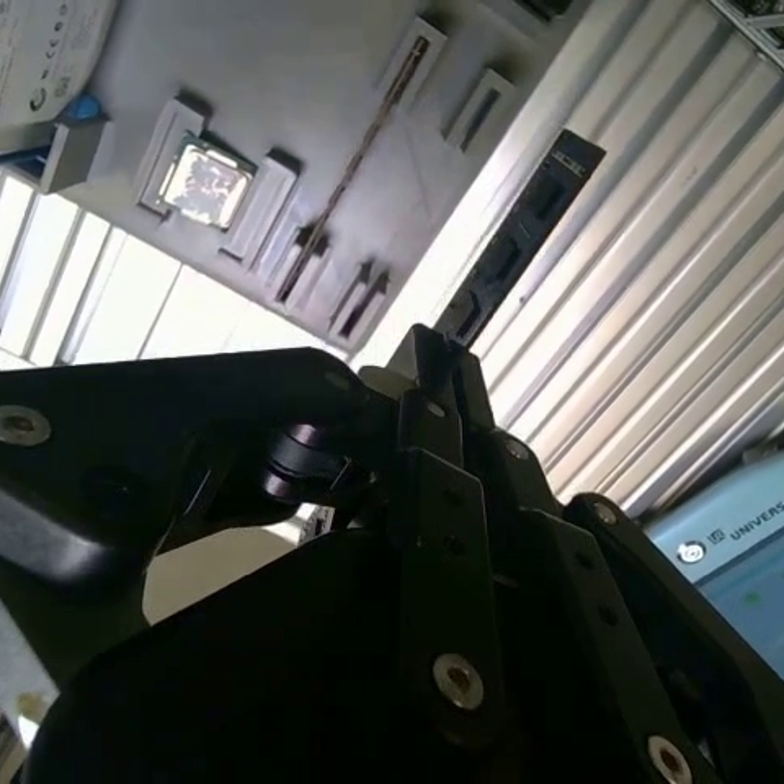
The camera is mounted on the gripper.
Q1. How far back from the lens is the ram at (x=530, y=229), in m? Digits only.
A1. 0.144

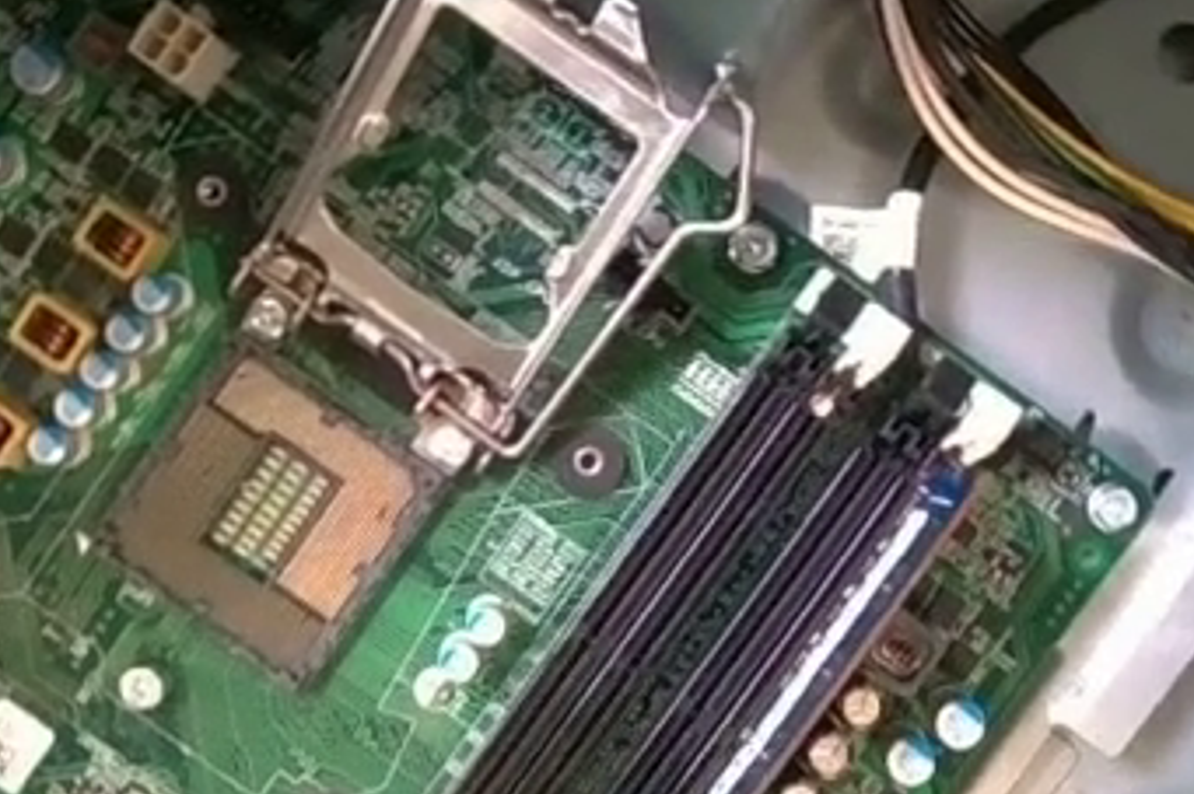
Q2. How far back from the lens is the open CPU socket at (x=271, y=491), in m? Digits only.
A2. 0.225

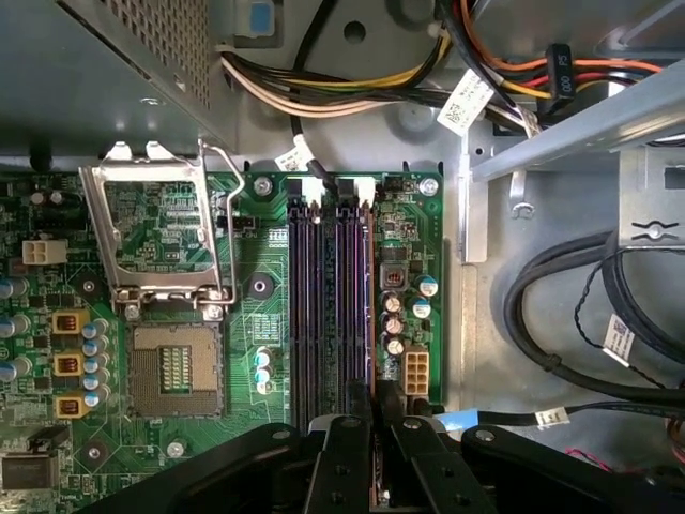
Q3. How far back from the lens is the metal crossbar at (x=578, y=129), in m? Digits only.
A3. 0.105

